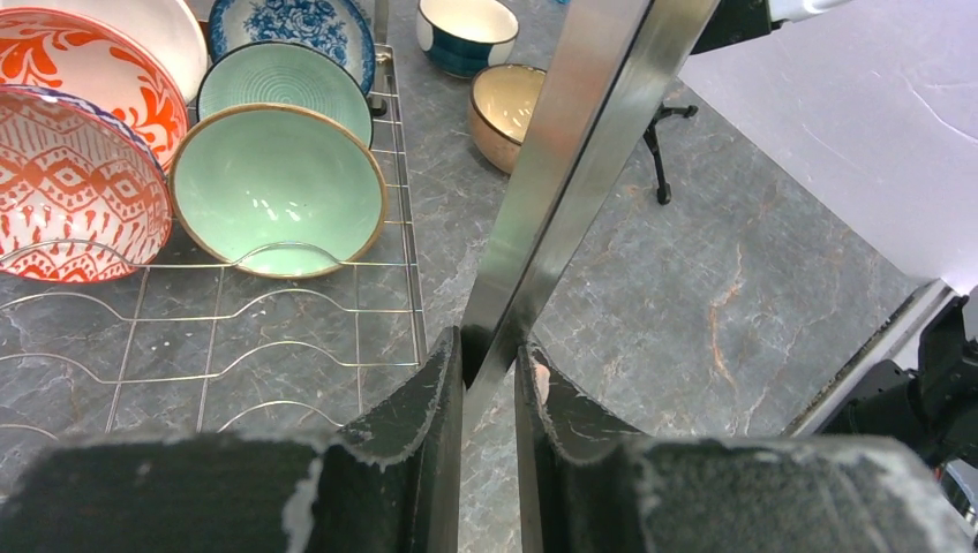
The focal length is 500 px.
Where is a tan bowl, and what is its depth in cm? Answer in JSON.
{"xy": [508, 85], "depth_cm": 50.0}
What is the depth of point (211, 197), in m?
0.308
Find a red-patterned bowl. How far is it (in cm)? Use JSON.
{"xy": [87, 213], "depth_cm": 29.2}
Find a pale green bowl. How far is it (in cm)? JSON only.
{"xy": [276, 181], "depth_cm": 32.6}
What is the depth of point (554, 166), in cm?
8.8
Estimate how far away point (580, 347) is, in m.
0.406
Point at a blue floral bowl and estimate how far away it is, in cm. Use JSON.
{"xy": [321, 23], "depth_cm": 38.6}
